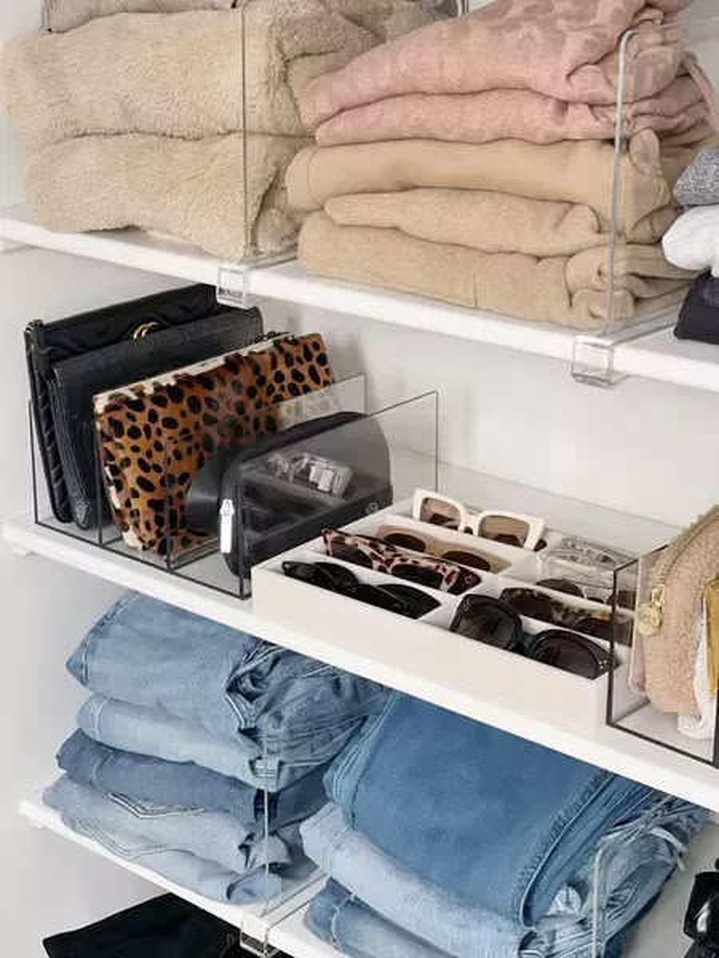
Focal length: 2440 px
size winner the handbag organizer bin at (251, 478) or the pink fabric item at (512, 118):
handbag organizer bin
the white frame sunglasses at (480, 518) span (m):
0.13
the folded cream fleece blanket at (499, 174) span (m):
0.32
the handbag organizer bin at (251, 478) distance from lens (m):
2.29
